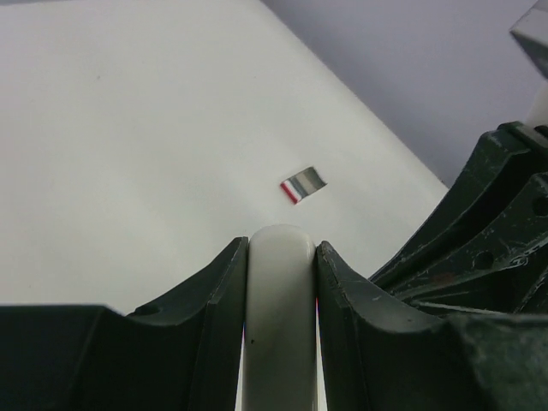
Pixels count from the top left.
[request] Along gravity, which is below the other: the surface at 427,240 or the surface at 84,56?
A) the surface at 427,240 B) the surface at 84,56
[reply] B)
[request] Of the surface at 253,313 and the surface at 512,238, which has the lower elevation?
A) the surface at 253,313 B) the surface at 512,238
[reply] A)
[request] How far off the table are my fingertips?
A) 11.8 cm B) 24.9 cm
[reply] B)
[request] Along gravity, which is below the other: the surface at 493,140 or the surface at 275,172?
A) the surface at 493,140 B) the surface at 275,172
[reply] B)
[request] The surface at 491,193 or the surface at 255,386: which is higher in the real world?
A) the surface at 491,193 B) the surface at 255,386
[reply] A)
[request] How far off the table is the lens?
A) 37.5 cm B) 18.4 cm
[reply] A)
